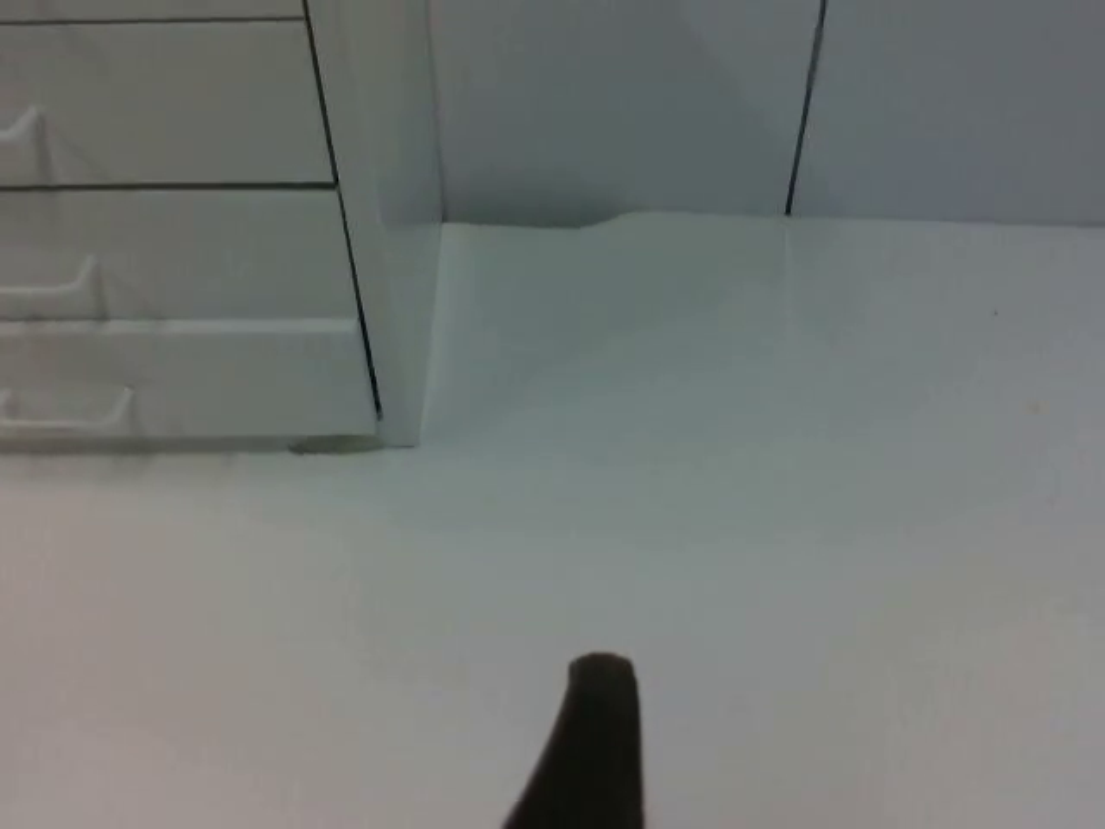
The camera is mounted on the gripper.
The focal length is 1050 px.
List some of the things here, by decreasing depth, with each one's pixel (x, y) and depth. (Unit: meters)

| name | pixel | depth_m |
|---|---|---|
| white drawer cabinet | [82, 382] | 0.549 |
| white drawer cabinet | [138, 254] | 0.501 |
| white drawer cabinet | [178, 102] | 0.450 |

